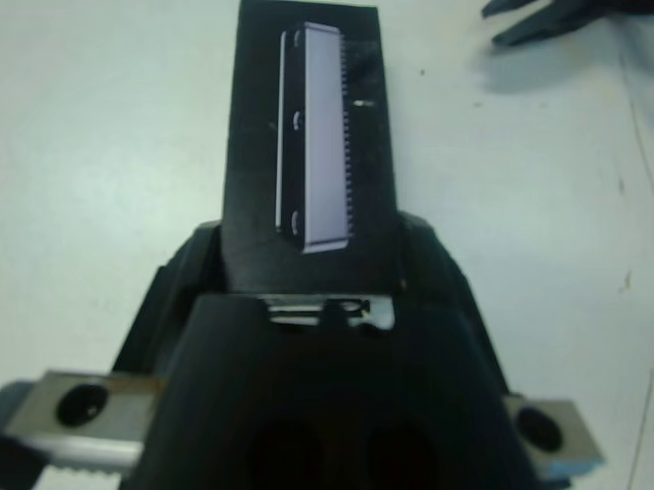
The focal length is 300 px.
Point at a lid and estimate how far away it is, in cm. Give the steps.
Position in the image: (308, 102)
Endpoints: (229, 148), (389, 148)
Size in pixels = 389 − 229 = 160 px
Real size ≈ 5.4 cm
Distance = focal length × real size ÷ size in pixels = 300 × 5.4 ÷ 160 = 10.1 cm
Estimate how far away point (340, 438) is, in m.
0.040
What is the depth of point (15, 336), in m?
0.122
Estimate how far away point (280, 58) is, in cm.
10.8
